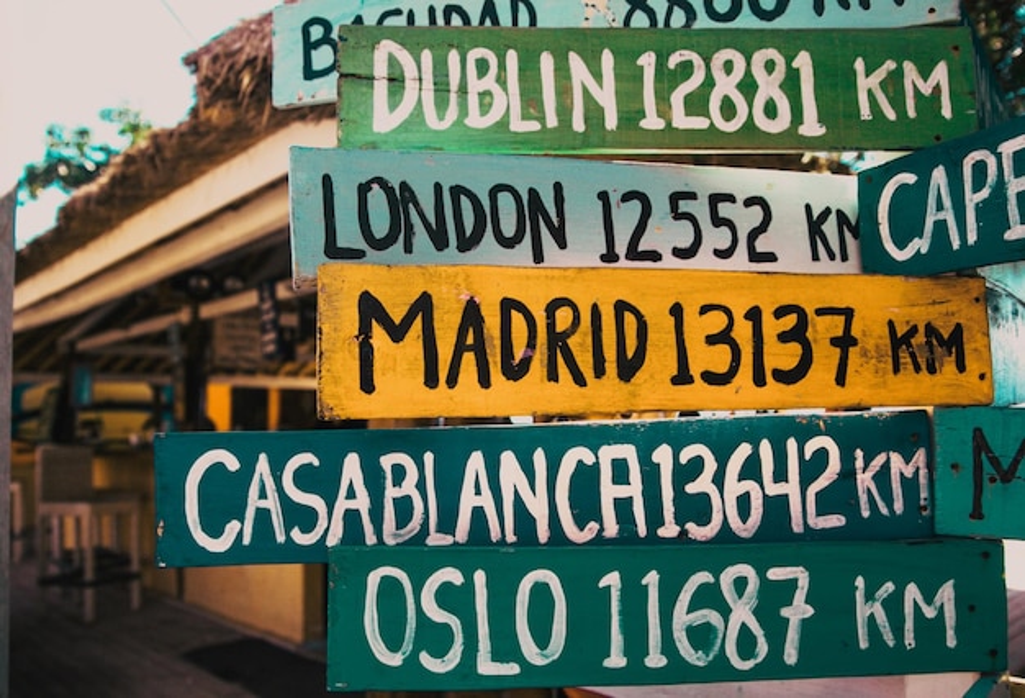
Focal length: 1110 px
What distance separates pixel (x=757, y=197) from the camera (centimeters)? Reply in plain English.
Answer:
Along the camera's viewing axis, pixel (x=757, y=197) is 108.2 centimeters out.
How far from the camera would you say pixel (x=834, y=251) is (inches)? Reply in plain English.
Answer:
In camera coordinates, pixel (x=834, y=251) has a depth of 43.4 inches.
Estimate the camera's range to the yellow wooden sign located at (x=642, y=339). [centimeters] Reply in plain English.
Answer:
The distance between the lens and the yellow wooden sign located at (x=642, y=339) is 100.2 centimeters.
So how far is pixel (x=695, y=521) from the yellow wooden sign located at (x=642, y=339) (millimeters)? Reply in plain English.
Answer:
The straight-line distance between pixel (x=695, y=521) and the yellow wooden sign located at (x=642, y=339) is 176 millimeters.
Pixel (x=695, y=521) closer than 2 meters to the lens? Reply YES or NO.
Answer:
YES.
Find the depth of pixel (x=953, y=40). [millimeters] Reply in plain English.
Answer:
Measured from the camera, pixel (x=953, y=40) is 1095 millimeters away.
